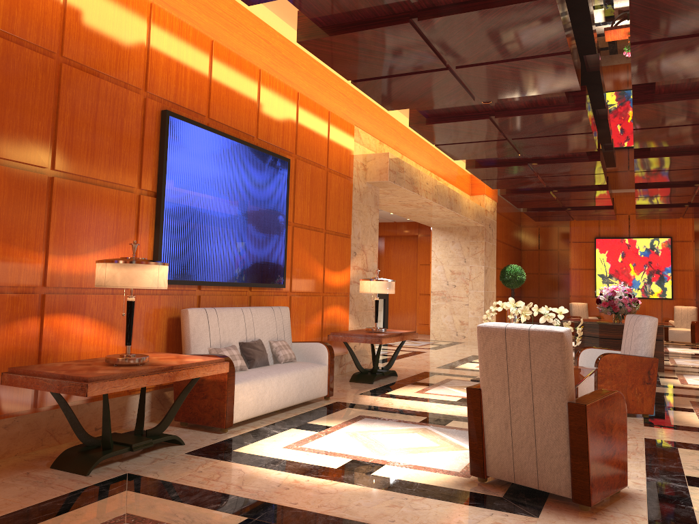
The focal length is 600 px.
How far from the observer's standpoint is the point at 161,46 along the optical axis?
200 inches

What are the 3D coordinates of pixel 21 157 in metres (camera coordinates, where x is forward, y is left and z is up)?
(3.91, 2.12, 0.52)

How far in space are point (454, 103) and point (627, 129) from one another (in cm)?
560

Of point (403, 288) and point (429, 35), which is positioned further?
point (403, 288)

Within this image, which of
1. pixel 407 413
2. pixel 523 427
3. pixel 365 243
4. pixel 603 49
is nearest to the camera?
pixel 523 427

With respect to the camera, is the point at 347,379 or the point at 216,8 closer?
the point at 216,8

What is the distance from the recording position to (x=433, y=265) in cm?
1481

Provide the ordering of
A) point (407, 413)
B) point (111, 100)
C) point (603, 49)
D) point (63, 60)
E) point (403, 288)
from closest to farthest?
point (63, 60) < point (111, 100) < point (407, 413) < point (603, 49) < point (403, 288)

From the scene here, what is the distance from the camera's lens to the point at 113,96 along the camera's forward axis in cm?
460

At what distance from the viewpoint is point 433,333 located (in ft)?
48.1

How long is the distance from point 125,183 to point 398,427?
2.96 m

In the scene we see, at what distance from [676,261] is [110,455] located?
16.7 m

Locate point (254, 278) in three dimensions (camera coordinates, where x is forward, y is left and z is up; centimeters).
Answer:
(618, 97, -41)

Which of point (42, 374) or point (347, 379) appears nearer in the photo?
point (42, 374)

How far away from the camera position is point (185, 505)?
10.2 ft

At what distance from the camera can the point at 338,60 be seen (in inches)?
224

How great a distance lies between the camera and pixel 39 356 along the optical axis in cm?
403

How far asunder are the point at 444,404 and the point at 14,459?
3.88m

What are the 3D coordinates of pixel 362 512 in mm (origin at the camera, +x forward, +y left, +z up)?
(3089, -68, -1401)

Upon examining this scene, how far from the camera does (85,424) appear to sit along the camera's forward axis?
439cm

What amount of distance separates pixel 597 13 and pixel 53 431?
645 centimetres

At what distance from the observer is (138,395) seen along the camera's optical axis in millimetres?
4865

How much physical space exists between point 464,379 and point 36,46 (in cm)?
623
